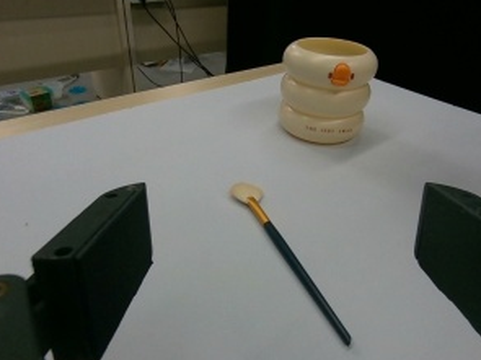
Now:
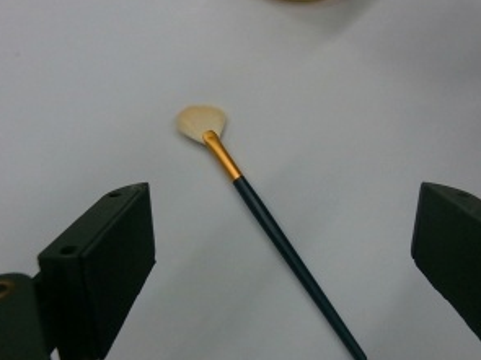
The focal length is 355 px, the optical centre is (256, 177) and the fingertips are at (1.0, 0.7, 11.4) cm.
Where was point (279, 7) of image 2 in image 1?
[306, 145]
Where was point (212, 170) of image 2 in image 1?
[249, 219]
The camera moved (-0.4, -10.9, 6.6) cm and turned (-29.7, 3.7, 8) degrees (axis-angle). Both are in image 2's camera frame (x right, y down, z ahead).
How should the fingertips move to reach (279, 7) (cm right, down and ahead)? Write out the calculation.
Match in image 1: (306, 145)
Lens distortion: small
Corrected for the turn = (306, 145) rotated by (29.7, -3.7, -8) degrees = (270, -76)
Disparity in y = -76 − 7 = -83 px
Pixels from centre = -76 − 177 = -253 px
Depth = (focal length × move down − pixels from centre × move ahead) ÷ disparity = (355 × (-10.9) − (-253) × 6.6) ÷ (-83) = (-3869.5 − (-1669.8)) ÷ (-83) = -2199.7 ÷ (-83) = 26.5 cm
Right of the camera = (x − centre x) × depth ÷ focal length = (279 − 256) × 26.5 ÷ 355 = 1.7 cm
Down from the camera = (y − centre y) × depth ÷ focal length = (7 − 177) × 26.5 ÷ 355 = -12.7 cm
Offset = (right, down, depth) − fingertips = (1.7, -12.7, 26.5) − (1.0, 0.7, 11.4) = (0.7, -13.4, 15.1) cm
Would the fingertips close on that exact spot? no
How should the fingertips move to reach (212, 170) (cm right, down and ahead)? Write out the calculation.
Match in image 1: (249, 219)
Lens distortion: small
Corrected for the turn = (249, 219) rotated by (29.7, -3.7, -8) degrees = (217, 29)
Disparity in y = 29 − 170 = -141 px
Pixels from centre = 29 − 177 = -148 px
Depth = (focal length × move down − pixels from centre × move ahead) ÷ disparity = (355 × (-10.9) − (-148) × 6.6) ÷ (-141) = (-3869.5 − (-976.8)) ÷ (-141) = -2892.7 ÷ (-141) = 20.5 cm
Right of the camera = (x − centre x) × depth ÷ focal length = (212 − 256) × 20.5 ÷ 355 = -2.5 cm
Down from the camera = (y − centre y) × depth ÷ focal length = (170 − 177) × 20.5 ÷ 355 = -0.4 cm
Offset = (right, down, depth) − fingertips = (-2.5, -0.4, 20.5) − (1.0, 0.7, 11.4) = (-3.5, -1.1, 9.1) cm
Would the fingertips close on that exact spot? no
